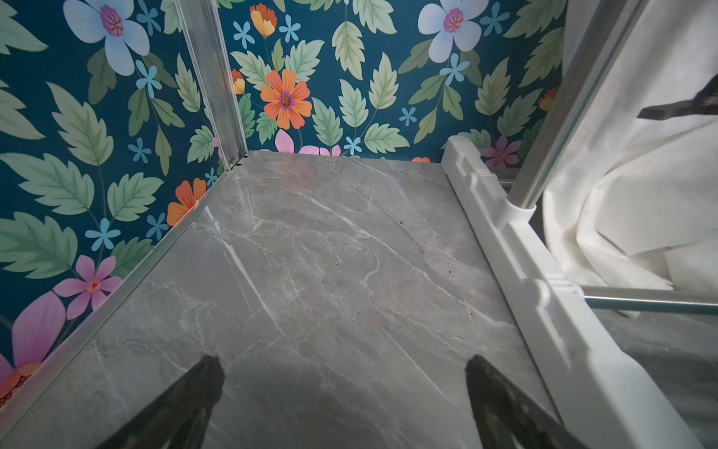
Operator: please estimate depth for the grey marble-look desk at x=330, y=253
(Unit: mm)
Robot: 267
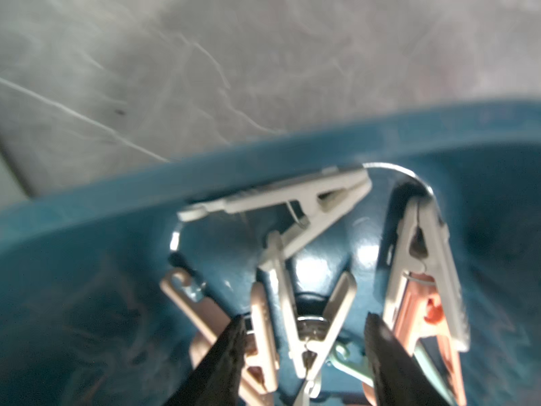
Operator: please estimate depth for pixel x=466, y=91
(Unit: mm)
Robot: 80
